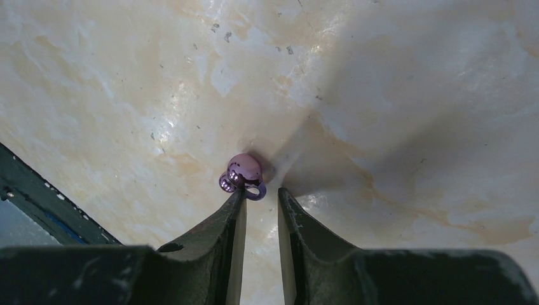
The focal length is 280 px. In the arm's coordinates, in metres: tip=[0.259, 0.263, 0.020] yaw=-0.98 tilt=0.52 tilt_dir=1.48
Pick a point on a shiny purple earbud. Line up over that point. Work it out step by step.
Shiny purple earbud: at (242, 176)
Going straight down, the gripper lands at: (262, 192)
Gap right in the image ≈ -0.008 m
Gap up in the image ≈ 0.013 m
Image right, in the arm's axes = (cos(yaw), sin(yaw)) = (cos(-0.98), sin(-0.98)) = (0.557, -0.830)
Image up, in the arm's axes = (-sin(yaw), cos(yaw)) = (0.830, 0.557)
Move = gap right * image right + gap up * image up = -0.008 * (0.557, -0.830) + 0.013 * (0.830, 0.557) = (0.006, 0.014) m
New position = tip + move = (0.259, 0.263) + (0.006, 0.014) = (0.265, 0.277) m
Distance to move = sqrt(0.006^2 + 0.014^2) = 0.015 m
Lined up already (within 0.02 m)? 0.015 < 0.02, so yes
